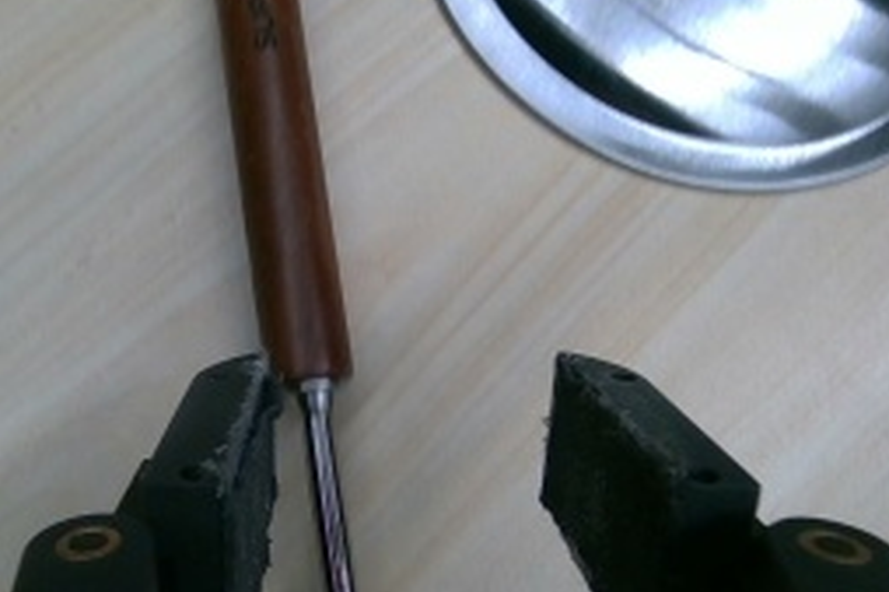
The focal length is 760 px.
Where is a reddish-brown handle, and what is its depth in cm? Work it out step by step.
Location: (278, 141)
Edge pixels: (240, 168), (319, 156)
Size in pixels = √((319 - 240)² + (168 - 156)²) = 80 px
Physical size ≈ 1.7 cm
Distance = focal length × physical size / size in pixels = 760 × 1.7 / 80 = 16.1 cm
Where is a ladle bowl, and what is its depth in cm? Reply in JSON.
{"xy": [750, 68], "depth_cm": 17.3}
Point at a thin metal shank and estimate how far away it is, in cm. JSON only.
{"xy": [316, 387], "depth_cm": 15.0}
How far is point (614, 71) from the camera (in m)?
0.171
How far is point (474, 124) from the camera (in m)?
0.172
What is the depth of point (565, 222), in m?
0.169
